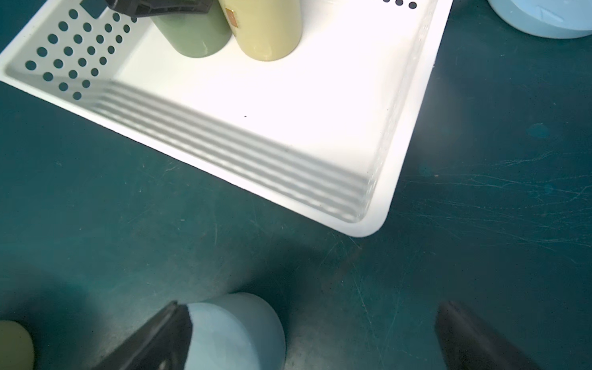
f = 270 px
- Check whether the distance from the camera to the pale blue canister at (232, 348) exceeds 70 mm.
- yep
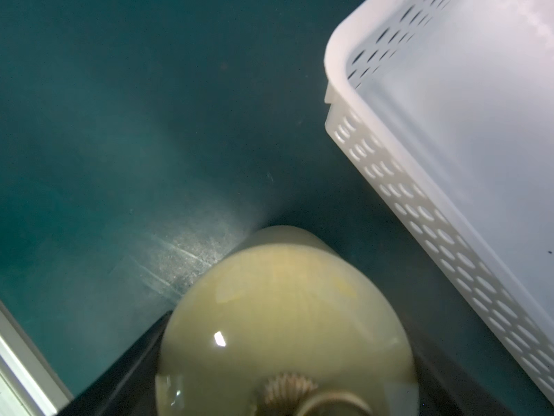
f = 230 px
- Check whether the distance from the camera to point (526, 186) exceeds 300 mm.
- nope
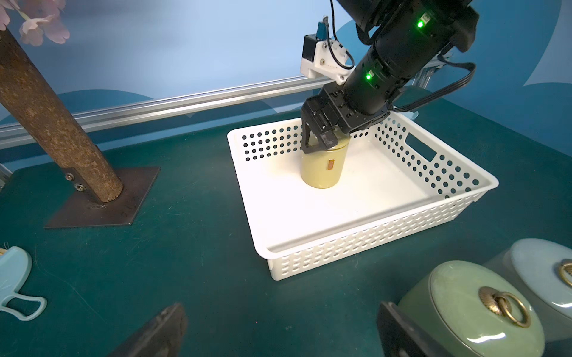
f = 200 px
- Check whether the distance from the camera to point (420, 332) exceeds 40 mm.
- yep
